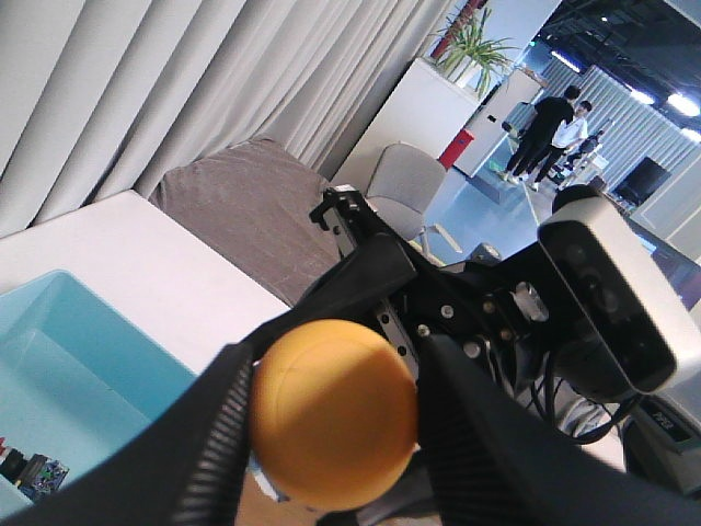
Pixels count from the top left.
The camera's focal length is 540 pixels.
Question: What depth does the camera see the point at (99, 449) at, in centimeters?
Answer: 62.8 cm

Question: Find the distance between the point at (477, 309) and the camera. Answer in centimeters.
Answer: 22.3 cm

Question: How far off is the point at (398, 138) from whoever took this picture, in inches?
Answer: 89.9 in

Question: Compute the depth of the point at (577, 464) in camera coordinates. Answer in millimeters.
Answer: 73 mm

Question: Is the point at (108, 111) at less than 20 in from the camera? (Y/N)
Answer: N

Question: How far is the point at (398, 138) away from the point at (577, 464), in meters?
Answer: 2.264 m

